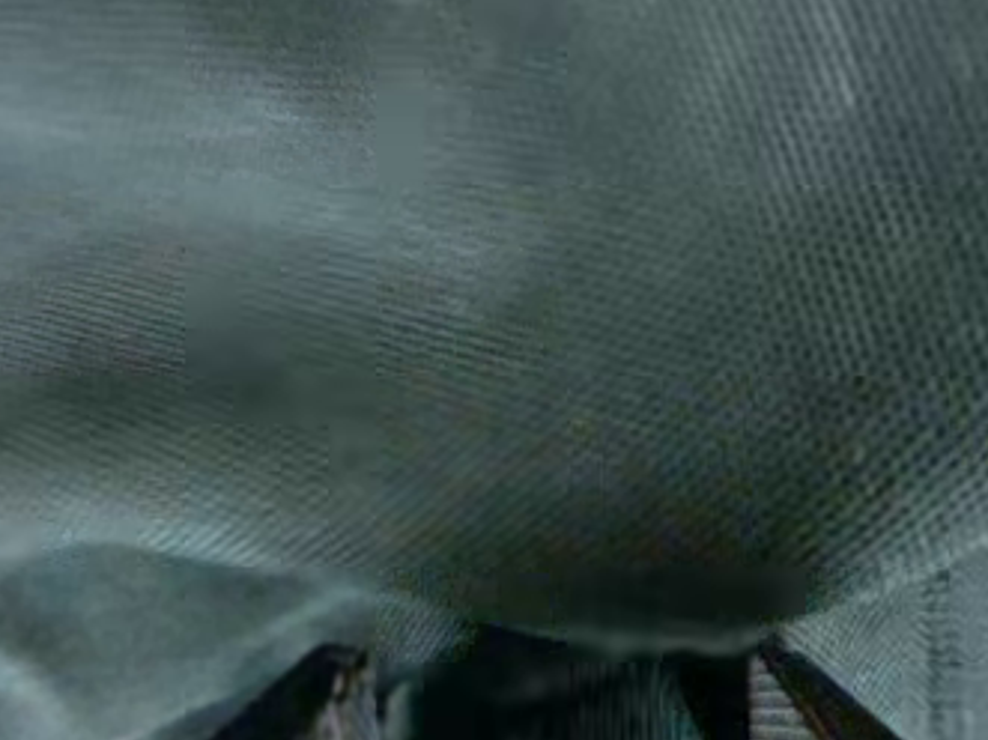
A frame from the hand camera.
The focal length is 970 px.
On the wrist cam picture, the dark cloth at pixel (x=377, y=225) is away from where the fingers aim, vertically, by 0.043 m up.
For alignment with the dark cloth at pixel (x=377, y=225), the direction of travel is left.
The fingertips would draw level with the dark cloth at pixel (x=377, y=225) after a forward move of 0.013 m.
